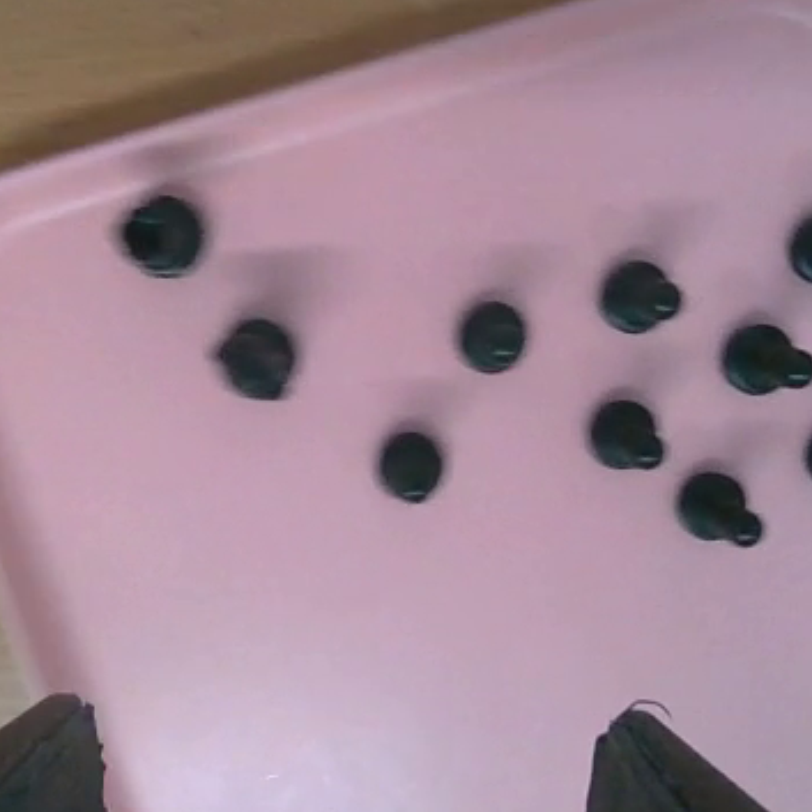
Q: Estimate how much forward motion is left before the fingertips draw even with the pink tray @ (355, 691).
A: Roughly 9.9 cm
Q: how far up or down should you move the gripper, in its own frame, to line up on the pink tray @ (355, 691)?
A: Down by 7.8 cm
